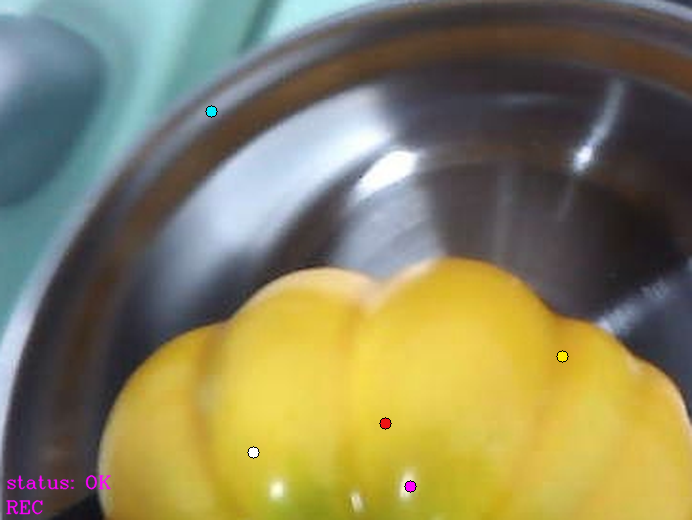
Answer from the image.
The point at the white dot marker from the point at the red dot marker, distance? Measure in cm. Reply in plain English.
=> The straight-line distance between the point at the white dot marker and the point at the red dot marker is 1.4 centimeters.
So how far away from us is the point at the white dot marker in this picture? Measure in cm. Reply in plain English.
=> From the viewpoint of this photo, the point at the white dot marker is 9.0 centimeters away.
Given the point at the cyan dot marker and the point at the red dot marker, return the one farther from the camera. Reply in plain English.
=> Between the point at the red dot marker and the point at the cyan dot marker, the one that lies farther from the camera is the point at the cyan dot marker.
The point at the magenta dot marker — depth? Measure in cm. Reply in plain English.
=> Measured from the camera, the point at the magenta dot marker is 8.5 centimeters away.
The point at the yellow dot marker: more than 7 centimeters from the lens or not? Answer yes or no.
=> yes
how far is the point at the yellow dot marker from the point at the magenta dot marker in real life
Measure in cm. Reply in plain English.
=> The distance separating the point at the magenta dot marker and the point at the yellow dot marker is roughly 2.4 centimeters.
